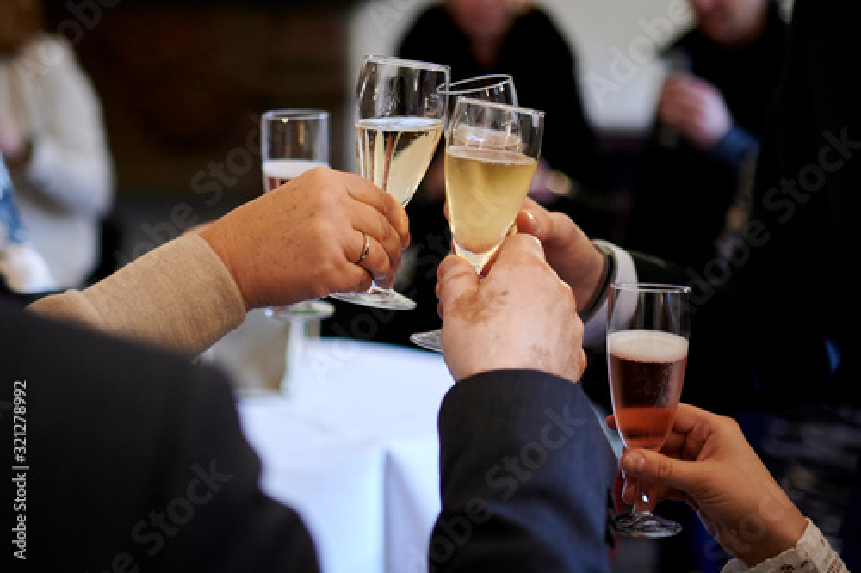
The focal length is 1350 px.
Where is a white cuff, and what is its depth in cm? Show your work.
Position in the image: (600, 314)
Edge pixels: (591, 348), (624, 250)
Size in pixels = sqrt((624 - 591)^2 + (348 - 250)^2) = 103 px
Physical size: about 8.9 cm
Depth = focal length * physical size / size in pixels = 1350 * 8.9 / 103 = 116.7 cm
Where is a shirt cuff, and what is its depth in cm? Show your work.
Position in the image: (798, 556)
Edge pixels: (722, 570), (834, 551)
Size in pixels = sqrt((834 - 722)^2 + (570 - 551)^2) = 114 px
Physical size: about 7.6 cm
Depth = focal length * physical size / size in pixels = 1350 * 7.6 / 114 = 90.0 cm
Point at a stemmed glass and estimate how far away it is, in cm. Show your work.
Position in the image: (472, 92)
Edge pixels: (424, 346), (489, 74)
Size in pixels = sqrt((489 - 424)^2 + (346 - 74)^2) = 280 px
Physical size: about 21.0 cm
Depth = focal length * physical size / size in pixels = 1350 * 21.0 / 280 = 101.2 cm
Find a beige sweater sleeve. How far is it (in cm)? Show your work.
Position in the image: (159, 298)
Edge pixels: (28, 308), (240, 293)
Size in pixels = sqrt((240 - 28)^2 + (308 - 293)^2) = 213 px
Physical size: about 14.4 cm
Depth = focal length * physical size / size in pixels = 1350 * 14.4 / 213 = 91.3 cm
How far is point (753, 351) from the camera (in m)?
1.279
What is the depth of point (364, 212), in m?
0.953
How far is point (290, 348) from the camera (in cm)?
129.8
